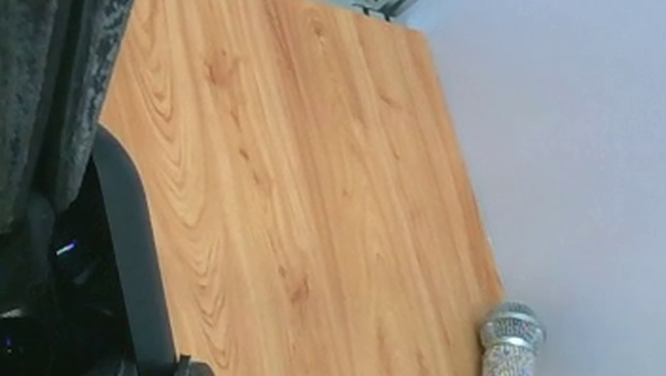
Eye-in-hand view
1. Hey, which is nearer the camera, the surface at 449,67 or the surface at 260,291?
the surface at 260,291
2. Hey, which is nearer the camera, the surface at 428,38 or the surface at 621,108?
the surface at 621,108
3. distance from the surface at 252,123 to the surface at 428,38? Report lengths in millimeters.
289 mm
4. Range to the surface at 651,4? Report lengths in millimeters.
701 mm
5. How far is the surface at 252,123 from where the picture was taken? Report lengths in millimeters.
643 mm
6. I need to know: is the surface at 585,271 over 900 mm from the camera? Write 1 for yes and 0 for no.
0
